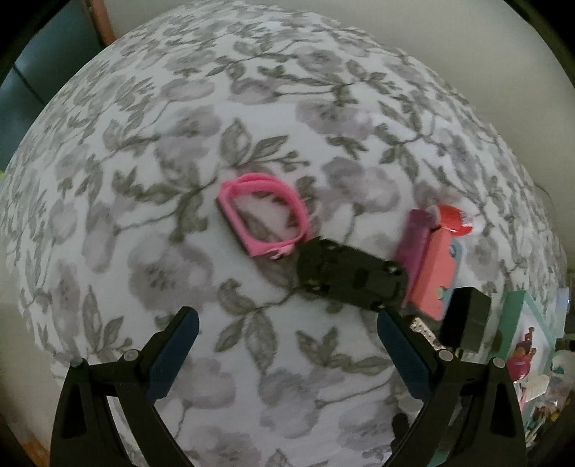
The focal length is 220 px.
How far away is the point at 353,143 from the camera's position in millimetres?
176

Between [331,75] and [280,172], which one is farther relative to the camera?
[331,75]

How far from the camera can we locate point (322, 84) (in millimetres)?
191

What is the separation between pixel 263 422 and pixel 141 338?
0.112 meters

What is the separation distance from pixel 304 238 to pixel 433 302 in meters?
0.109

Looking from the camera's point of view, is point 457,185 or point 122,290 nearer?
point 122,290

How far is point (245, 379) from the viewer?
5.24 inches

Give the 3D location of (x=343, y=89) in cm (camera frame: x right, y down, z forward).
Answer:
(6.2, -17.3, 19.2)

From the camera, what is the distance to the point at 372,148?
0.580 ft

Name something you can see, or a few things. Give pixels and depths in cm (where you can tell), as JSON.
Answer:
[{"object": "toy car", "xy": [352, 280], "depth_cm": 13.0}, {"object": "pink band", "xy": [264, 223]}]

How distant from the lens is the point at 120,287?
0.136 m

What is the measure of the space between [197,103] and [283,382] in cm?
25.6

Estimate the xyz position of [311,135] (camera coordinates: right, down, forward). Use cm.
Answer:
(2.2, -9.6, 17.3)

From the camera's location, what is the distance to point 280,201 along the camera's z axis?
0.160m

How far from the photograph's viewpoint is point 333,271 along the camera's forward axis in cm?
13.1

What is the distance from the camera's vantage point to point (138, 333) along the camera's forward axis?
5.16 inches

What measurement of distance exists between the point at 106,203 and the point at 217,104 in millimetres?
139

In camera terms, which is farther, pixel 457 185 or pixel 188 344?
pixel 457 185
